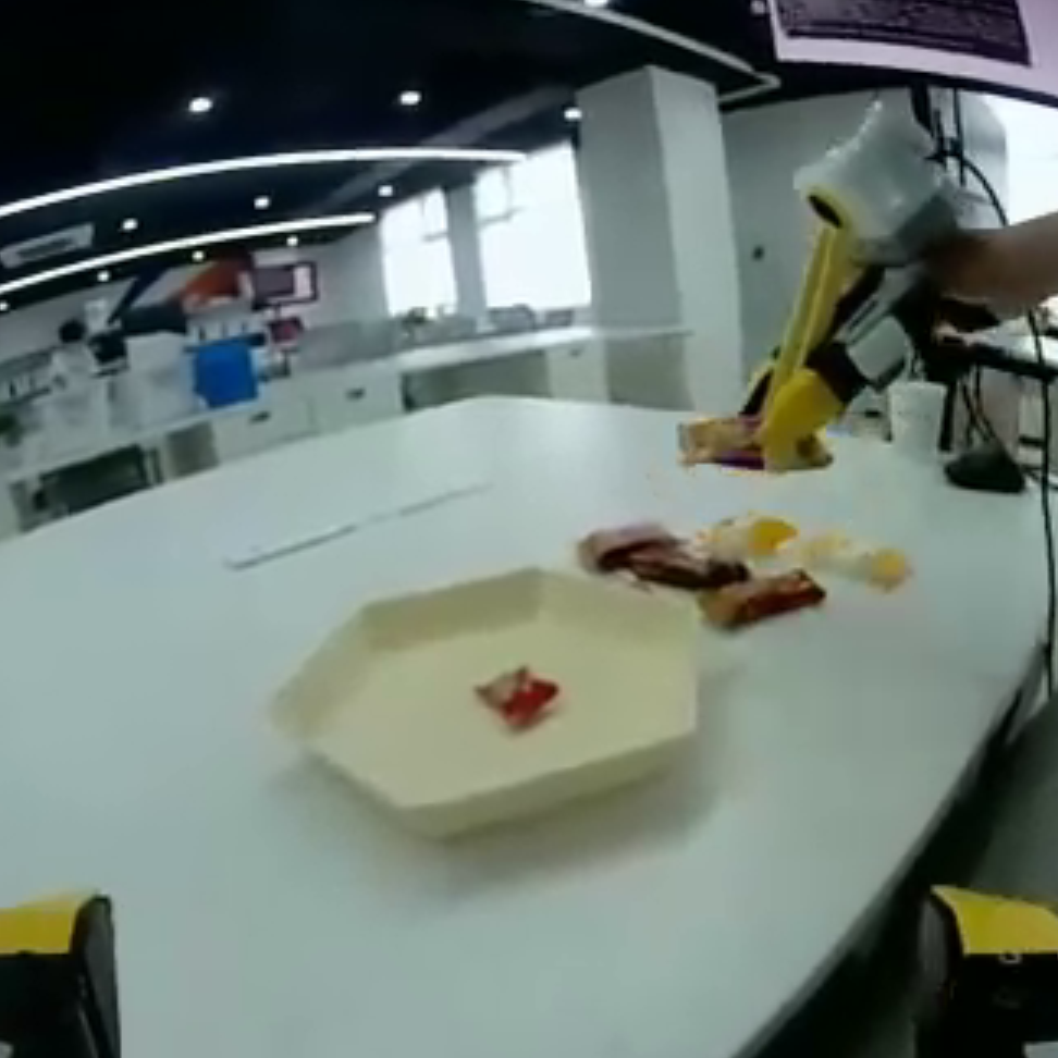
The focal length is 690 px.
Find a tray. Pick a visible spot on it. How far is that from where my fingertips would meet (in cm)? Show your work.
Where the fingertips would meet: at (500, 870), depth ≈ 12.4 cm
Tray: at (380, 706), depth ≈ 35.9 cm
Ahead = object depth - fingertip depth = 35.9 - 12.4 = 23.5 cm
Right of the fingertips ≈ -6.8 cm
Down from the fingertips ≈ 0.4 cm
Straight-line distance = √(ahead² + right² + down²) = √(23.5² + (-6.8)² + 0.4²) = 24.5 cm
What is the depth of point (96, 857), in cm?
26.5
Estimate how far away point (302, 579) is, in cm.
56.3
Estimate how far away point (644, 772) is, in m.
0.278
